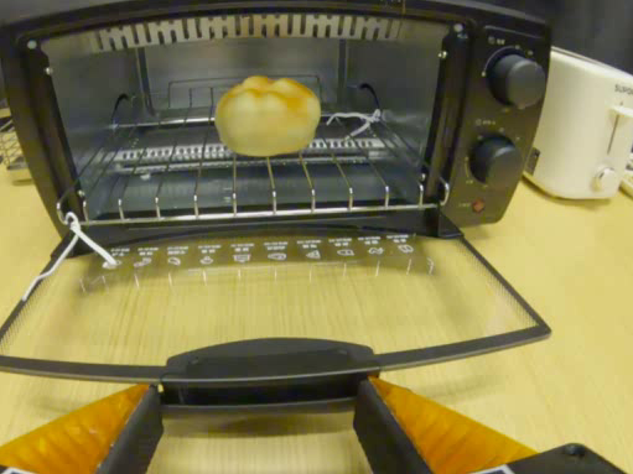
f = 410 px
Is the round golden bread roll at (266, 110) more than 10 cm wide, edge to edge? No
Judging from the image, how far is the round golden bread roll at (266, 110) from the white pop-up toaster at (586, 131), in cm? 30.6 cm
